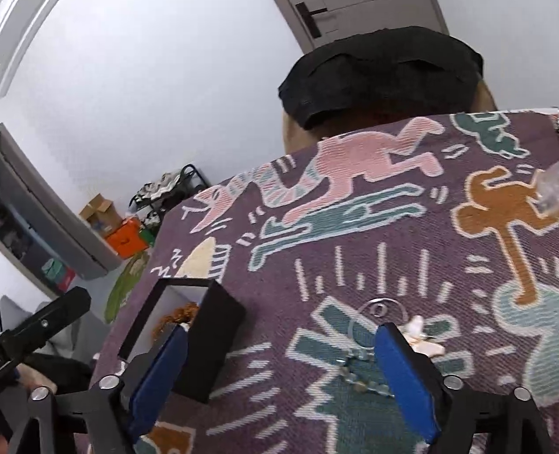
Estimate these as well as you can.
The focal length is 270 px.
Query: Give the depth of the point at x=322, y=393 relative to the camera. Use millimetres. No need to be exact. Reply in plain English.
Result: Looking through the camera, the point at x=322, y=393 is about 184 millimetres away.
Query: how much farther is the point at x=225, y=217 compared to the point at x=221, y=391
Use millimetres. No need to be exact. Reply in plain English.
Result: Relative to the point at x=221, y=391, the point at x=225, y=217 is further back by 242 millimetres.
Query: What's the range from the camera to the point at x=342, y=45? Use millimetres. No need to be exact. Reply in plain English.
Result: By my estimate, the point at x=342, y=45 is 534 millimetres from the camera.
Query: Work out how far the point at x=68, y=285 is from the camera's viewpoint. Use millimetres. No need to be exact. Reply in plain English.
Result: The point at x=68, y=285 sits 2706 millimetres from the camera.
